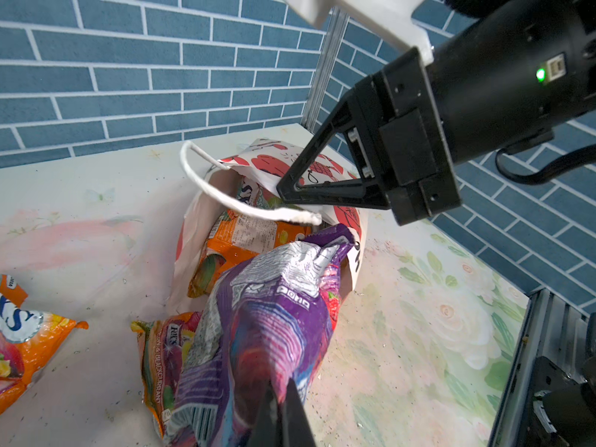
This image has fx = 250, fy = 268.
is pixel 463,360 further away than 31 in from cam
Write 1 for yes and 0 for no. 0
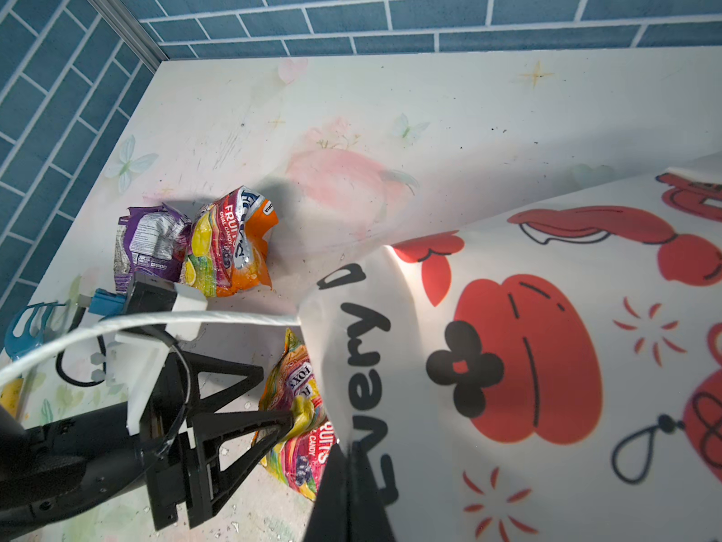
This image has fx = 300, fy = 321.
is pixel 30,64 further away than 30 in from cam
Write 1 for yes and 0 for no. 0
